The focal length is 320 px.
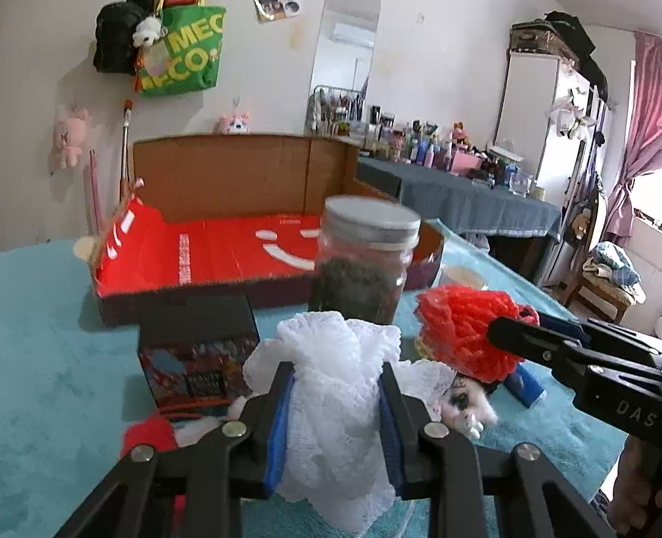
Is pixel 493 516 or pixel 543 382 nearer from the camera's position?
pixel 493 516

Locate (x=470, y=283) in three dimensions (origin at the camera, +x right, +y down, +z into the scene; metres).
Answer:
(0.107, 0.010, 0.224)

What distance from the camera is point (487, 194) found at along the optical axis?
1104mm

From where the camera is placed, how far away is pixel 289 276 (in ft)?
0.886

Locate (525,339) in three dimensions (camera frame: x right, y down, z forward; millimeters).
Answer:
(98, 34, 133)

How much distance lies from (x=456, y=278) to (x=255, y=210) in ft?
1.203

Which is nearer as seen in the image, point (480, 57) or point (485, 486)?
point (485, 486)

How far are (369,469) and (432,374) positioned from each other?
0.164 feet

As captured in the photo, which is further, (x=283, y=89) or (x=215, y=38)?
(x=283, y=89)

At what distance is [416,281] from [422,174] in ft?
2.973

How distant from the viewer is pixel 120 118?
3.277 feet

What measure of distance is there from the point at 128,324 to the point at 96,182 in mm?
1249

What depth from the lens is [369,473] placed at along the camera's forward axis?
3.75 inches

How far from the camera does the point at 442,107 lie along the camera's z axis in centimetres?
158.9

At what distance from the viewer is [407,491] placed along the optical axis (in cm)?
5.9

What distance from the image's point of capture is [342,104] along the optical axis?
1395mm

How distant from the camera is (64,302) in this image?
24.3 cm

